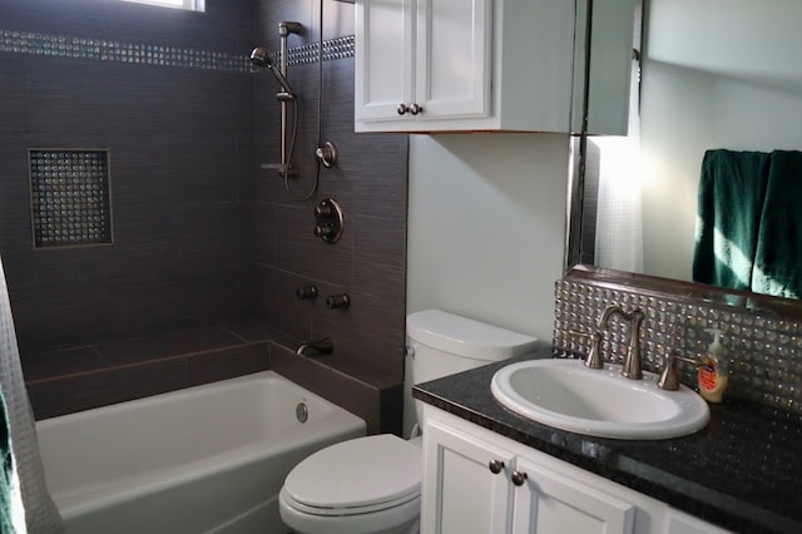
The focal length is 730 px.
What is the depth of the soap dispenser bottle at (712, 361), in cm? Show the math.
Edge pixels: (713, 328), (712, 403)
Physical size ≈ 18.0 cm
Apparent size = √((713 − 712)² + (403 − 328)²) = 75 px
Depth = focal length × physical size ÷ apparent size = 730 × 18.0 ÷ 75 = 175.2 cm
